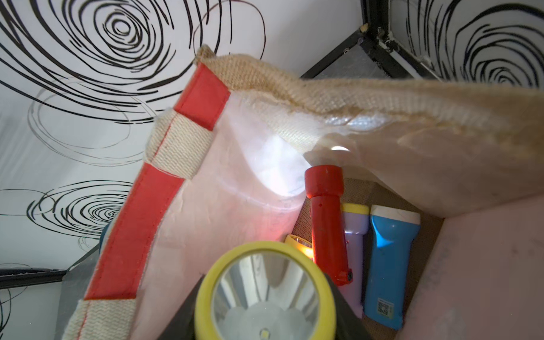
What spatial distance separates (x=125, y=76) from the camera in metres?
0.30

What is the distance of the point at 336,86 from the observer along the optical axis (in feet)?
0.26

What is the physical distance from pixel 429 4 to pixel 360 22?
121 millimetres

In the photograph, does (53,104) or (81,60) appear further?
(53,104)

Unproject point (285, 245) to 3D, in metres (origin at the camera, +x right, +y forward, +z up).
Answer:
(0.006, 0.084, -0.030)

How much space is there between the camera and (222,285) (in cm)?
7.6

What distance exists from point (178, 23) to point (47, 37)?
157 millimetres

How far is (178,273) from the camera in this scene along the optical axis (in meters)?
0.17

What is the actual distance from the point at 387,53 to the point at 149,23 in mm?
376

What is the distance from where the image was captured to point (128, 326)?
0.14 metres

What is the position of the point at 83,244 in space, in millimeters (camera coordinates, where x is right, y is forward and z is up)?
(-639, 654, -237)

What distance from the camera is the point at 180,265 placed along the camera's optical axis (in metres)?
0.18

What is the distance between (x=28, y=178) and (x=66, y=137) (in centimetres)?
15.0

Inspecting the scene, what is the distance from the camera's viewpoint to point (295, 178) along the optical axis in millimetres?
268

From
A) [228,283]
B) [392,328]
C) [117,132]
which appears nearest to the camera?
[228,283]

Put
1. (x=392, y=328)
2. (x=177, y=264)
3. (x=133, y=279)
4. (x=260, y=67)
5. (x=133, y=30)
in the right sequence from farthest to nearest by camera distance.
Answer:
(x=133, y=30), (x=392, y=328), (x=177, y=264), (x=133, y=279), (x=260, y=67)

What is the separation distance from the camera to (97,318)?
0.427 ft

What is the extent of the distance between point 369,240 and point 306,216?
0.08 m

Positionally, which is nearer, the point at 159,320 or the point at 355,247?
the point at 159,320

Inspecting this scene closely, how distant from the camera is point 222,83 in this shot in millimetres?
134

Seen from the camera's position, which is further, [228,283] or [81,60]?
[81,60]

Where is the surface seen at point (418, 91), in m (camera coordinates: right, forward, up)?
(0.046, 0.065, 0.023)

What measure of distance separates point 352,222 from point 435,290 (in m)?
0.09
